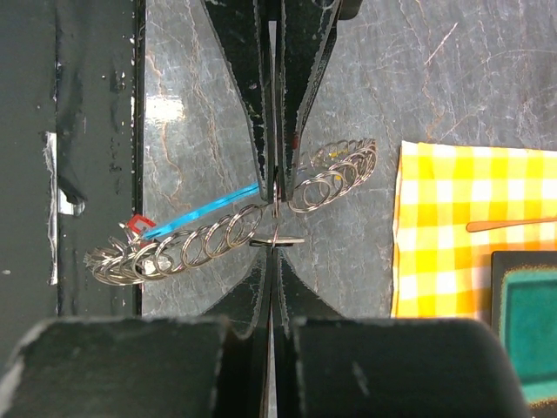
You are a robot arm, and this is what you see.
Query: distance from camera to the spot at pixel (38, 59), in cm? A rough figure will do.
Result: About 27 cm from the camera.
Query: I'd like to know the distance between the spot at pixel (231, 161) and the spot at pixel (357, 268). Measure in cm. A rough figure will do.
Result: Best guess: 17 cm.
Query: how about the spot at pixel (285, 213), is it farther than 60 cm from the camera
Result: Nope.
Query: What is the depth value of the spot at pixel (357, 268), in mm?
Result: Roughly 355 mm.
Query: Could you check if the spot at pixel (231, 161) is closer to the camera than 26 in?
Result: Yep.
